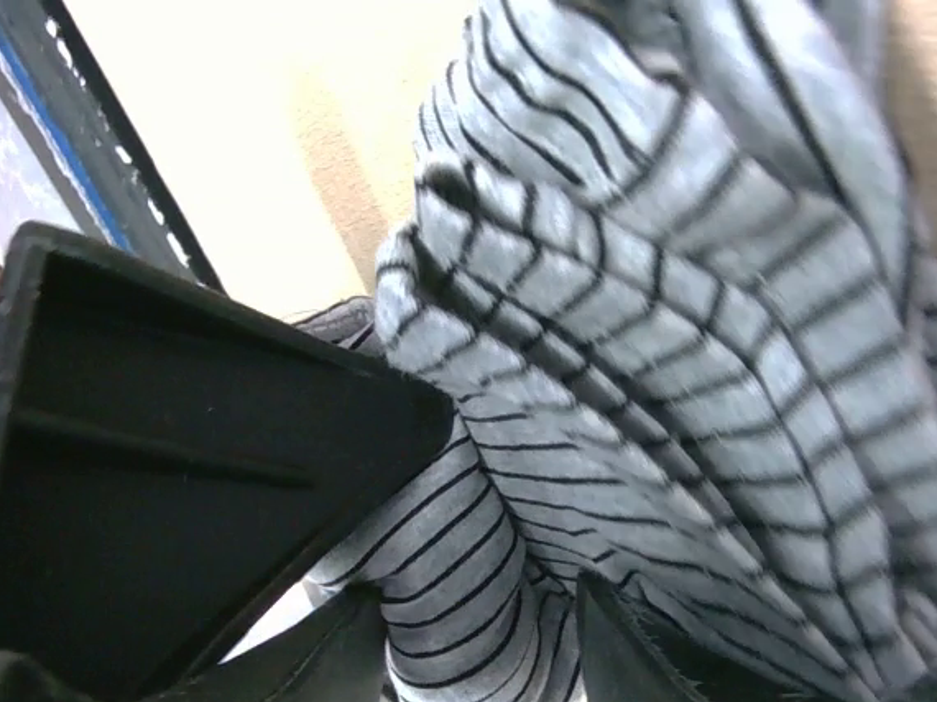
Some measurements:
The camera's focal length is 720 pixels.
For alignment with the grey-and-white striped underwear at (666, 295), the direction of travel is right.
